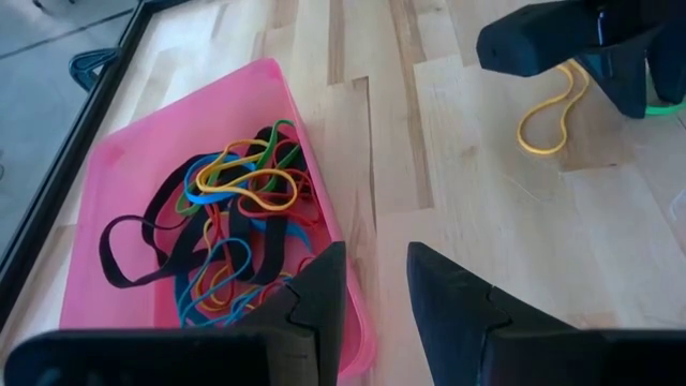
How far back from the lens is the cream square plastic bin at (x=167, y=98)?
I don't see any cream square plastic bin in this image.

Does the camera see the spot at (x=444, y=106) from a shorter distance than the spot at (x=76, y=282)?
no

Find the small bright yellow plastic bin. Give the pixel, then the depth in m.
I can't tell, because I don't see any small bright yellow plastic bin.

